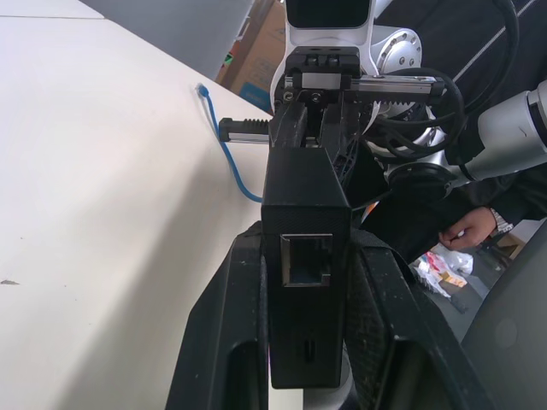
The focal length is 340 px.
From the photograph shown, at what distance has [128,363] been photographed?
162 millimetres

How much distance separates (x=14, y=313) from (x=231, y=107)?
459mm

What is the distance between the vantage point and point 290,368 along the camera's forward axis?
0.088 metres

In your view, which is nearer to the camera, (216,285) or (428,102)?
(216,285)

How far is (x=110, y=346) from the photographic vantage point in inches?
6.44

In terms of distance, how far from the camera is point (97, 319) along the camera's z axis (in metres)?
0.170

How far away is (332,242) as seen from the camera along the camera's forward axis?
3.02 inches

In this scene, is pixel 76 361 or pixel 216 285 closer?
pixel 216 285

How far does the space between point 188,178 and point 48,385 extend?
0.677ft

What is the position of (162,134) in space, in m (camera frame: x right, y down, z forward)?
(-0.118, -0.077, 0.358)

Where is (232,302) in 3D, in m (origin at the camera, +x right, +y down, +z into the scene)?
(-0.008, 0.018, 0.062)

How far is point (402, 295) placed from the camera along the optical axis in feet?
0.206

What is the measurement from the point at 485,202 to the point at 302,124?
2.664ft

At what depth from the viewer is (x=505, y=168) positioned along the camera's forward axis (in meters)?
0.305

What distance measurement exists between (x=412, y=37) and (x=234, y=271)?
25.3 centimetres

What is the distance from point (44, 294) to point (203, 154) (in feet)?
0.755

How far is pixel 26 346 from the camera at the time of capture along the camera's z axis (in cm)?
14.5

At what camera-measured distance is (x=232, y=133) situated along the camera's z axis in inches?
7.56

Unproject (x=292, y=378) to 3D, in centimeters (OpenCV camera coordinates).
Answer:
(0.5, 4.6, 8.9)

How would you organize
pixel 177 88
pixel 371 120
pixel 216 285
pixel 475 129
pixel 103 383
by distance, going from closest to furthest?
pixel 216 285, pixel 103 383, pixel 371 120, pixel 475 129, pixel 177 88

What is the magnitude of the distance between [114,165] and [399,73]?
23.4 centimetres

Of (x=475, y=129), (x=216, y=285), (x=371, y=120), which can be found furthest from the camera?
(x=475, y=129)

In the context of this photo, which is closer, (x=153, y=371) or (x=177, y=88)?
(x=153, y=371)
